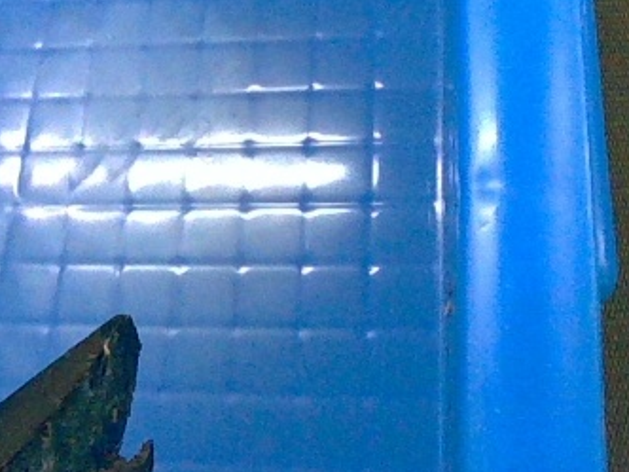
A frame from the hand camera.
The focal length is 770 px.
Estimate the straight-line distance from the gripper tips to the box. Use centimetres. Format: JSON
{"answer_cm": 22}

